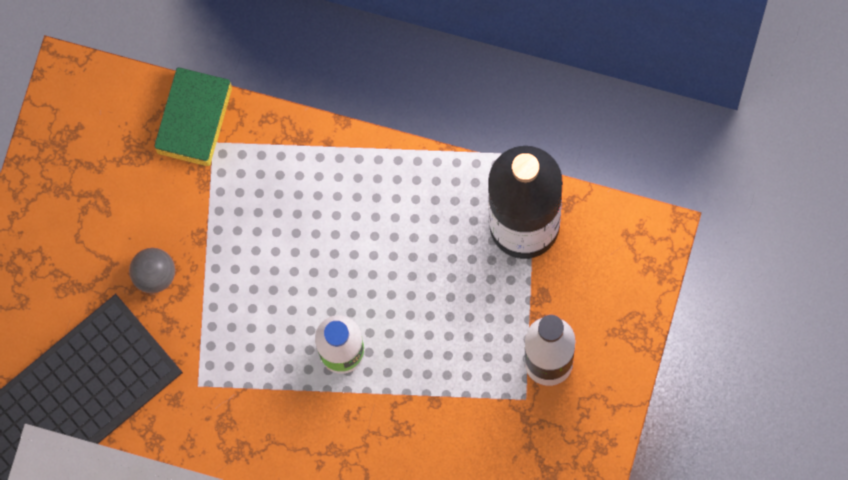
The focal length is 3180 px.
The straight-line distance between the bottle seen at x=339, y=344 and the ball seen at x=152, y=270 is 0.27 m.
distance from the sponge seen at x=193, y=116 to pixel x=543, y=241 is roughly 0.47 m
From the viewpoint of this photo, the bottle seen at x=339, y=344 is 3.80 m away.
